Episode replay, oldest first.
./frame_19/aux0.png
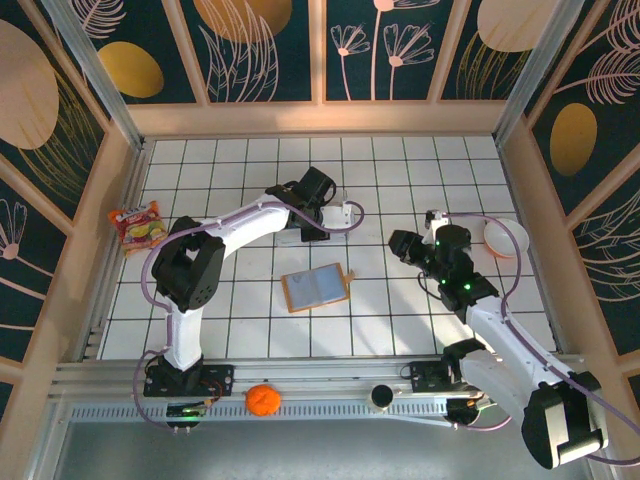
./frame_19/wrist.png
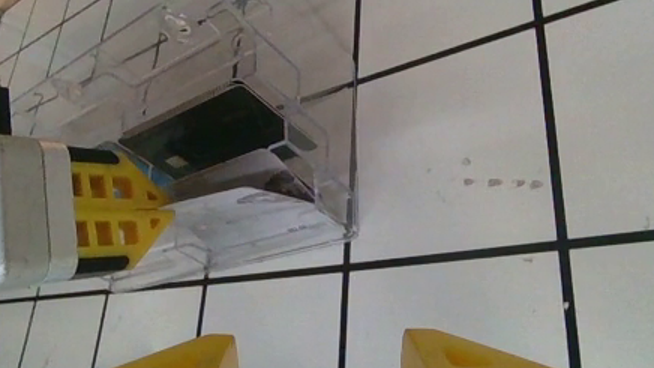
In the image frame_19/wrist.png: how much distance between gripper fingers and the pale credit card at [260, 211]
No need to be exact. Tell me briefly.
About 0.20 m from the pale credit card at [260, 211].
